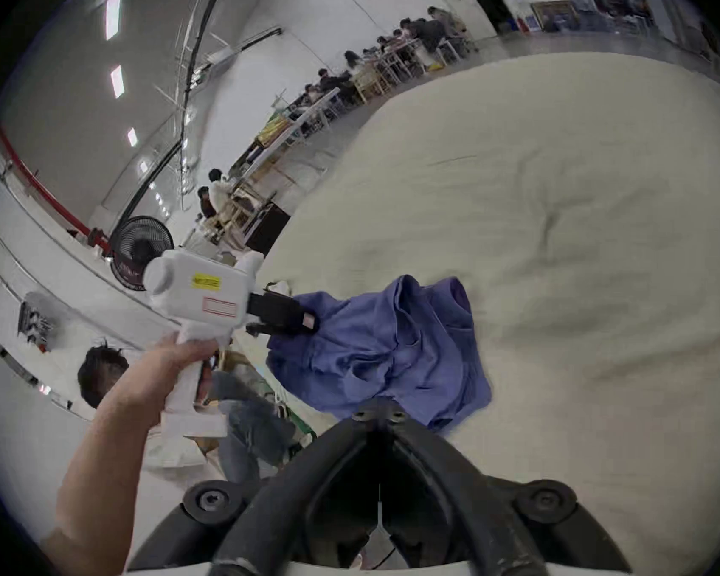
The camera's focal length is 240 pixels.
Find the distance between point (490, 286) and point (233, 222). Answer in inches. Use a full sentence.

distance from point (490, 286) to point (233, 222) is roughly 153.2 in

Tell me the distance from the camera to point (233, 222). Answer in inches. Use a full sentence.

The camera is separated from point (233, 222) by 132.1 in.

Please report the distance between the lens and point (274, 100). Answer in inches. Use a full sentence.

The camera is separated from point (274, 100) by 313.6 in.

Which is closest to the camera between point (530, 170) and point (485, 120)? Use a full sentence.

For point (530, 170) versus point (485, 120), closer to the camera is point (530, 170).

What's the as-the-crow-flies distance from point (485, 120) to point (289, 252) (inches)? Use a full sentence.

The straight-line distance between point (485, 120) and point (289, 252) is 26.4 in.

Compute the depth of point (289, 252) in camera coordinates. Answer in inches. Use a full sentence.

Seen from the camera, point (289, 252) lies at a depth of 29.0 in.

Depth of point (559, 264) from the viewer (inches)? Use a full sentence.

By my estimate, point (559, 264) is 8.4 in from the camera.

Point (490, 286) is how far from the camera (inches)? Use a full sentence.

The scene depth at point (490, 286) is 10.4 in.

